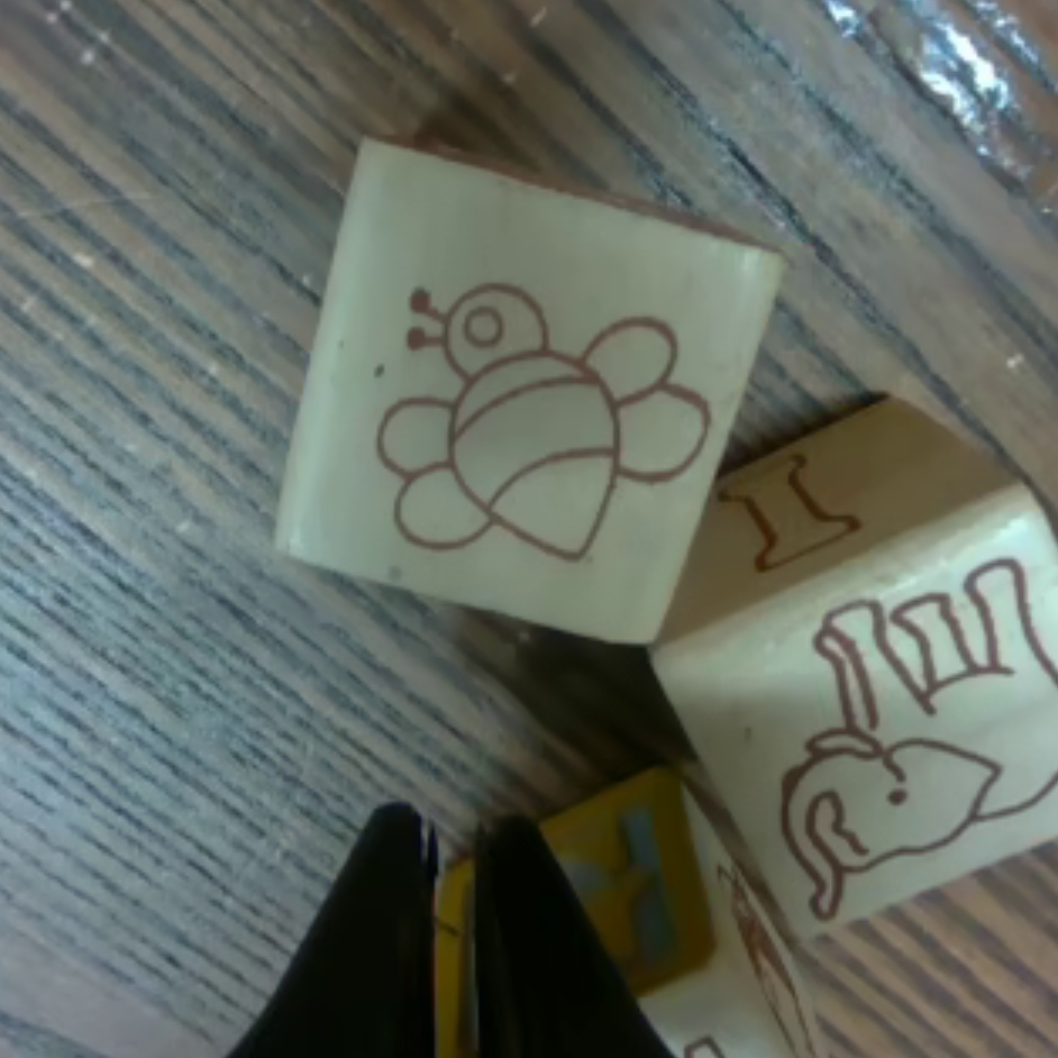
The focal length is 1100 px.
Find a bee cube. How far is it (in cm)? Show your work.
Pixel: (527, 399)
Endpoints: (471, 604), (574, 192)
Apparent span = √((574 − 471)² + (604 − 192)²) = 425 px
True span ≈ 3.0 cm
Distance = focal length × true span / apparent span = 1100 × 3.0 / 425 = 7.8 cm
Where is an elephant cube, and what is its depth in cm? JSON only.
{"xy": [914, 705], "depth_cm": 8.2}
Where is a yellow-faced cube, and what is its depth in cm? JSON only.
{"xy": [635, 874], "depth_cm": 10.5}
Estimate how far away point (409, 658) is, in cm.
11.5
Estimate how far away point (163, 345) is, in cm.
10.6
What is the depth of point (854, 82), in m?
0.098
